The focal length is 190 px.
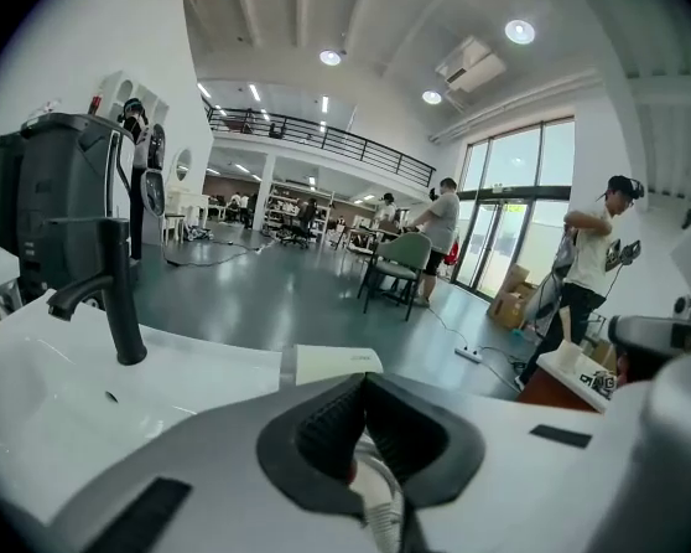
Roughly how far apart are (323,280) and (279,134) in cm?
527.7

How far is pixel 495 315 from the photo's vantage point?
2.31 meters

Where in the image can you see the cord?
[385, 513]

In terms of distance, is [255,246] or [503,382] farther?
[255,246]

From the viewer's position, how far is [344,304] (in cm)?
175.2

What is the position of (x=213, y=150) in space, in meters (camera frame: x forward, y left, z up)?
(4.626, 4.162, 3.896)

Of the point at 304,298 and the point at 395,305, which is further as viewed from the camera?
the point at 395,305

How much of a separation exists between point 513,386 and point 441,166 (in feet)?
22.06

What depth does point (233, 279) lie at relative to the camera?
5.486 feet

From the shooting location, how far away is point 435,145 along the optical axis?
17.728 feet

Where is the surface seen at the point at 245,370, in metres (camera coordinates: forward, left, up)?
(0.223, 0.136, -0.124)

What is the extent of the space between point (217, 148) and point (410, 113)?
6194mm

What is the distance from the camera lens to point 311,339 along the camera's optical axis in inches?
43.85

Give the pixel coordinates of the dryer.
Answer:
[334,363]

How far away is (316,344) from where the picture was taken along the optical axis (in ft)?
3.56

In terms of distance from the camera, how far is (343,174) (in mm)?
5449

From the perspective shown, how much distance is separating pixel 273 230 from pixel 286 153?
2.26m

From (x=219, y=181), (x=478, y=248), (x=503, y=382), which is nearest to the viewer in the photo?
(x=503, y=382)

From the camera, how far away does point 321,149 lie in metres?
4.84
